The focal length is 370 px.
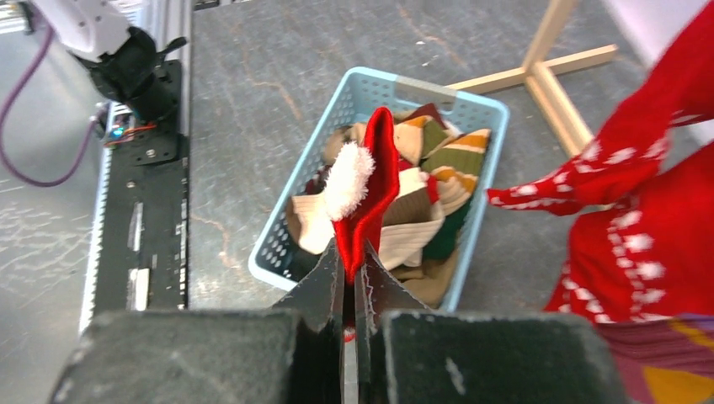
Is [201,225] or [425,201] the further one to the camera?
[201,225]

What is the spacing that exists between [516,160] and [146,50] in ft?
1.671

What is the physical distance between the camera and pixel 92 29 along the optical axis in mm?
399

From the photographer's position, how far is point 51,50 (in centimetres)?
64.6

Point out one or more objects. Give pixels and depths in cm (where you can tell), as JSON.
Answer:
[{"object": "red sock", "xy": [375, 181]}, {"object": "basket", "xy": [438, 87], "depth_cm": 45.3}]

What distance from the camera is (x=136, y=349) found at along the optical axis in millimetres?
32

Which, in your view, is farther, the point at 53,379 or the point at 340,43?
the point at 340,43

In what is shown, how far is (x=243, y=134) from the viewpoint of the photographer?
546 millimetres

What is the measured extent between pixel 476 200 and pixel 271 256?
23.9 centimetres

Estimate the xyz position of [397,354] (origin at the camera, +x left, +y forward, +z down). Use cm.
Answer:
(-0.4, 3.2, 1.3)

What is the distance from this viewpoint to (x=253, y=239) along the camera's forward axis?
0.476 metres

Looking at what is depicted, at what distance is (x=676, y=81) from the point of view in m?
0.155

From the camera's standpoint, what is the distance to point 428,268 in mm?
413

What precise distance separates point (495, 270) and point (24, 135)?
0.728 m

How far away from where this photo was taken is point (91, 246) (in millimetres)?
483

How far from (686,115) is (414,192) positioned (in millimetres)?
235

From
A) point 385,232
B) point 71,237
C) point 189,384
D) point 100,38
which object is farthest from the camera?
point 71,237

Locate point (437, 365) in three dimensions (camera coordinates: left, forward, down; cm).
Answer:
(-0.7, 3.1, 1.4)
